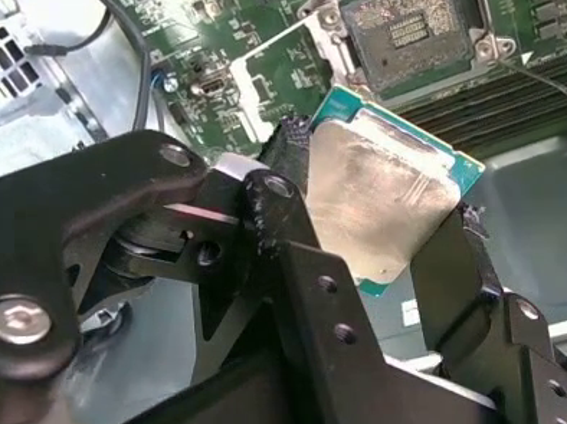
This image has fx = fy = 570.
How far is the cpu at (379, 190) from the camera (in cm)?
14.7
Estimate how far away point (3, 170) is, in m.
0.264
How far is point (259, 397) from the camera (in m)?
0.071
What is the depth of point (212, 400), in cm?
6.7
